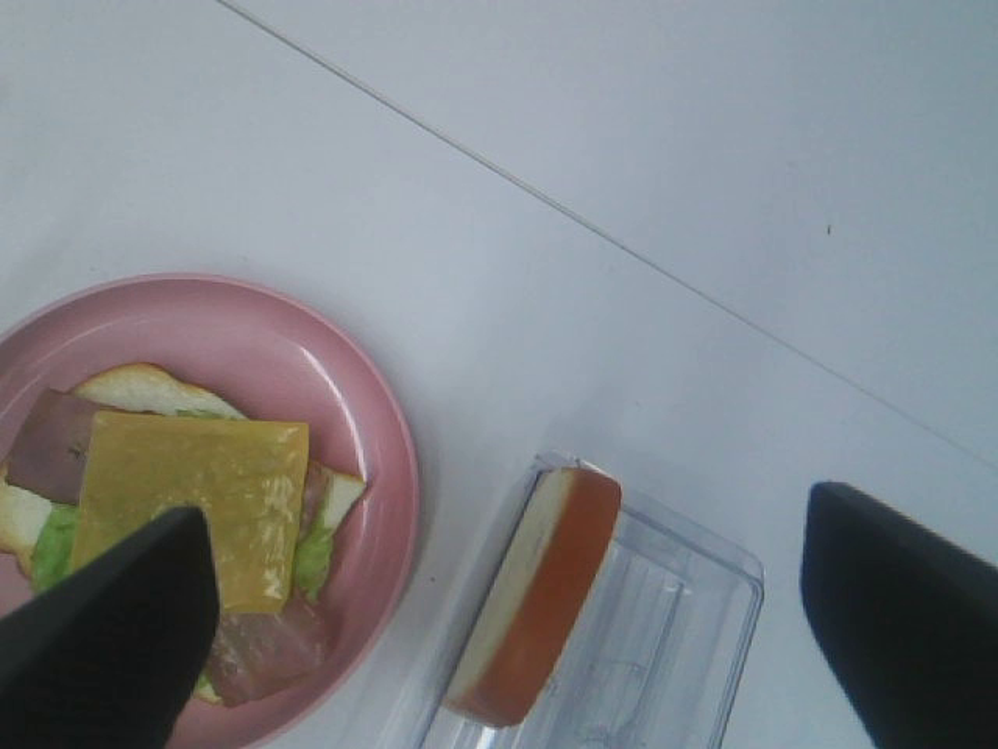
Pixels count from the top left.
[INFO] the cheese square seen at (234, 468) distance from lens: 13.0 in
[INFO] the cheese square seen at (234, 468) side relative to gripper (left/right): left
